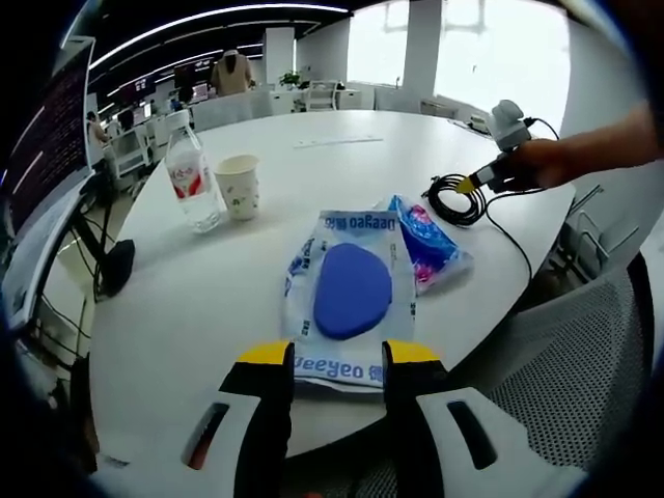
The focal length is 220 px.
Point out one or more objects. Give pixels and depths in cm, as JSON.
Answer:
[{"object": "white round table", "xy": [342, 187], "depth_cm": 37.7}]

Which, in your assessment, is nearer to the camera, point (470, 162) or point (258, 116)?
point (470, 162)

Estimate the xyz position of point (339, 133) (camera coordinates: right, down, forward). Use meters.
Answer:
(0.004, -0.373, 0.649)

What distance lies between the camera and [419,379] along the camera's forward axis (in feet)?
0.24

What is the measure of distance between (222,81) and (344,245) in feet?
9.12

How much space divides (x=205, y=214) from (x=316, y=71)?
5729 mm

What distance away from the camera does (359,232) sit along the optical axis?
268mm

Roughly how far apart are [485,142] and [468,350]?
47.81 inches

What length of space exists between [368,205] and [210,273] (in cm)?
24.6

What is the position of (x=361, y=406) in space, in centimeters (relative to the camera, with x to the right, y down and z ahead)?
(1.8, 12.5, 13.9)

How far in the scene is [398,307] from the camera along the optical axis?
0.642 ft

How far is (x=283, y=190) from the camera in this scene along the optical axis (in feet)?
1.19

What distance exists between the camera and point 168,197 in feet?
1.16

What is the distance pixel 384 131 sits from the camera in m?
0.72

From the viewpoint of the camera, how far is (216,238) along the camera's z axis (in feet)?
0.88

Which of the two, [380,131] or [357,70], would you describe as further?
[357,70]

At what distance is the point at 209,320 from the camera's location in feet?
0.60

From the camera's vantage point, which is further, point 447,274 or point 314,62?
point 314,62
